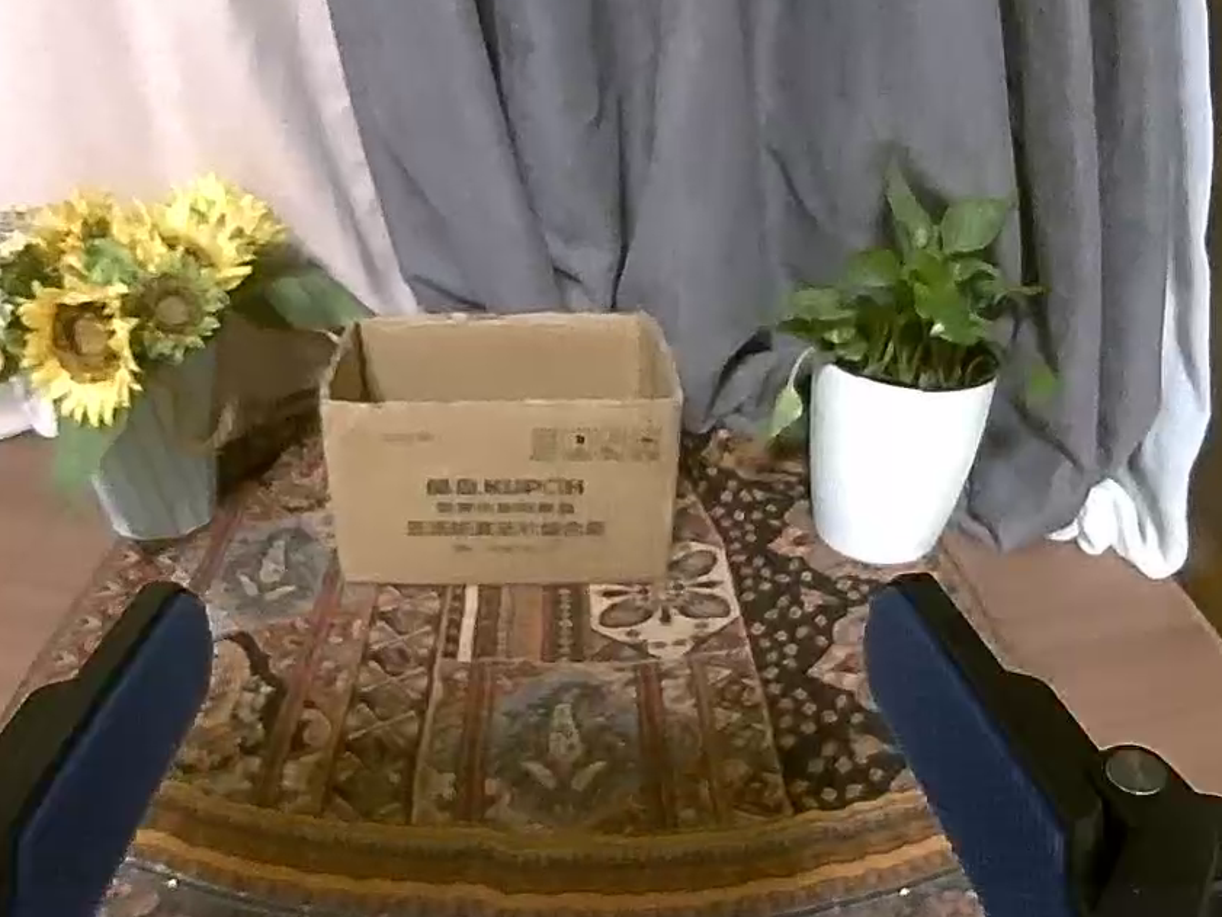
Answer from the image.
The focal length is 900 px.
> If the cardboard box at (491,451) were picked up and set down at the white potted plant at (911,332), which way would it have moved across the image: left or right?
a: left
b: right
b
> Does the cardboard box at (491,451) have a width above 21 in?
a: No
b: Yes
a
